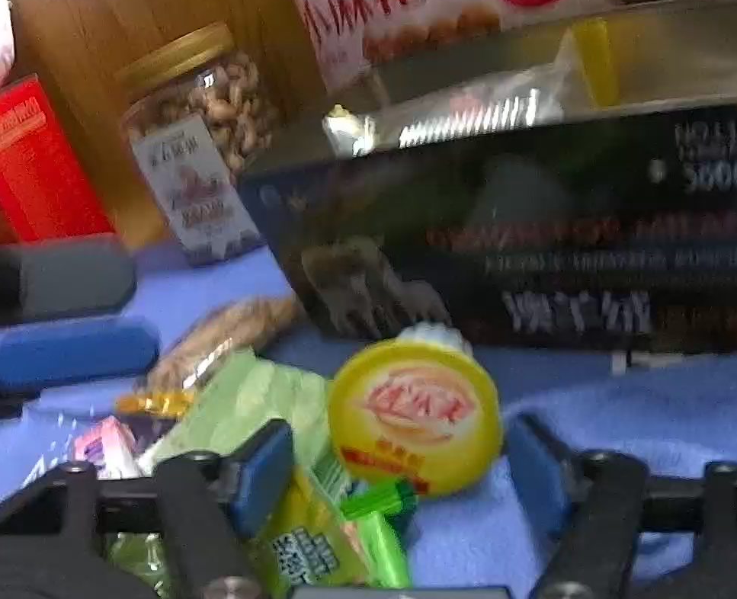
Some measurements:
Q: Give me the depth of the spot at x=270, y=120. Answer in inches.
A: ~14.3 inches
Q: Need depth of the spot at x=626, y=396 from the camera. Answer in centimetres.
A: ~13.9 centimetres
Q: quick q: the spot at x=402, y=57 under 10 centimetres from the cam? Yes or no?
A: No
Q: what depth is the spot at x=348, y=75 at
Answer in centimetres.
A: ~29.3 centimetres
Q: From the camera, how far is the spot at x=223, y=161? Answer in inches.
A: ~12.9 inches
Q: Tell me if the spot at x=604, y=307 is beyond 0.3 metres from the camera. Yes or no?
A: No
